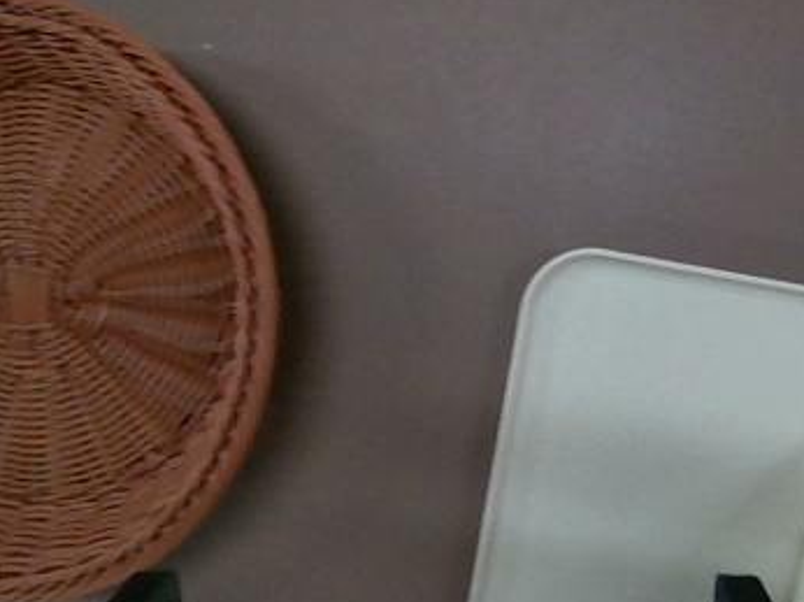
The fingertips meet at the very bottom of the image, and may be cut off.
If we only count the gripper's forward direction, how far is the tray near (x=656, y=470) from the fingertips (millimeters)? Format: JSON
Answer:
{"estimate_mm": 267}
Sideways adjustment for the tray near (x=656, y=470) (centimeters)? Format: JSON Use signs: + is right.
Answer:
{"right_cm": 7.9}
